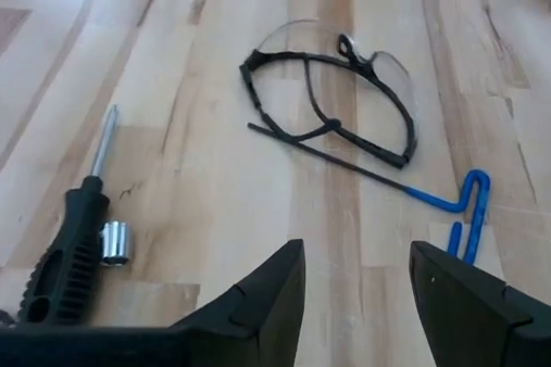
left or right of the gripper, the blue-handled hex key?
Answer: right
Give the along-axis distance from the fingertip plane to the silver socket. Give it in m.
Answer: 0.070
how far is the hand from the black-handled screwdriver at the finger tips
Give it in m.
Answer: 0.156
